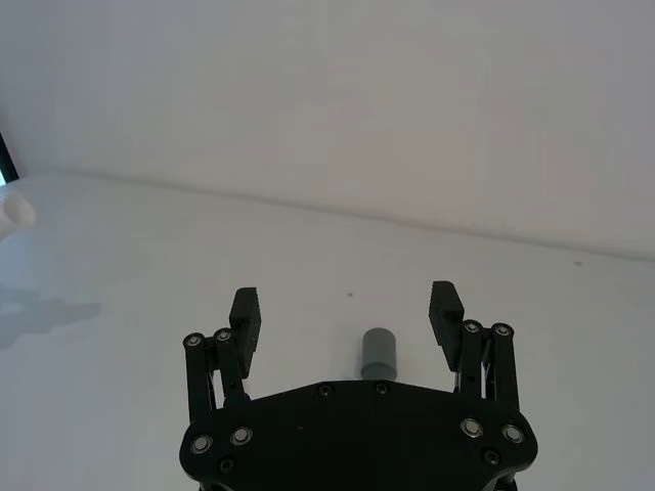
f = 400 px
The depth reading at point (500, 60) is 15.7 inches.
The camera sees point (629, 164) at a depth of 16.8 inches.
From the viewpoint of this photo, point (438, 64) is 16.2 inches away.
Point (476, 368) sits 5.4 inches from the camera.
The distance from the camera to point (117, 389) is 12.2 inches.
